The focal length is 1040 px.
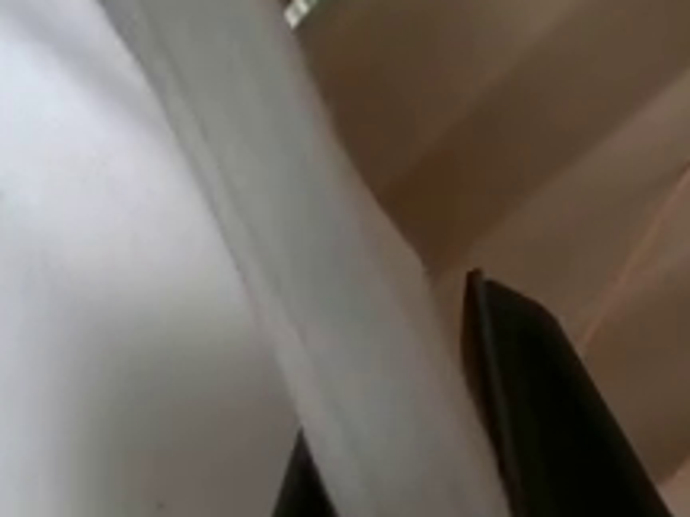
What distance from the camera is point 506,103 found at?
0.656 metres

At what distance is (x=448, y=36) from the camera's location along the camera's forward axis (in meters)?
0.652

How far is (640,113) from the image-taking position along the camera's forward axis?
23.13 inches

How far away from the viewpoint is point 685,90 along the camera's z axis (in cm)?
57.1

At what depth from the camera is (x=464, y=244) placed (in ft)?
2.294

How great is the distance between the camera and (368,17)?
2.170 feet

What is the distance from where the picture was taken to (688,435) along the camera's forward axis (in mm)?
628

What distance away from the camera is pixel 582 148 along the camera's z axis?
61.6 cm

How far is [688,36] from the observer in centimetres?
56.6
